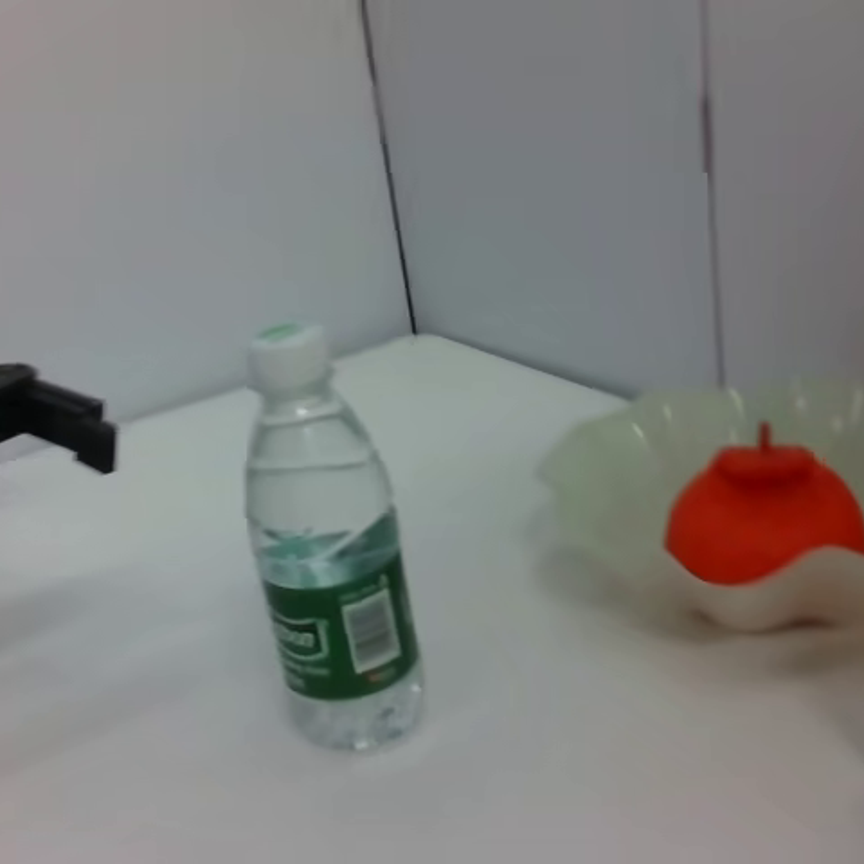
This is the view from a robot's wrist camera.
A gripper closing on the bottle needs an opening of about 0.059m.
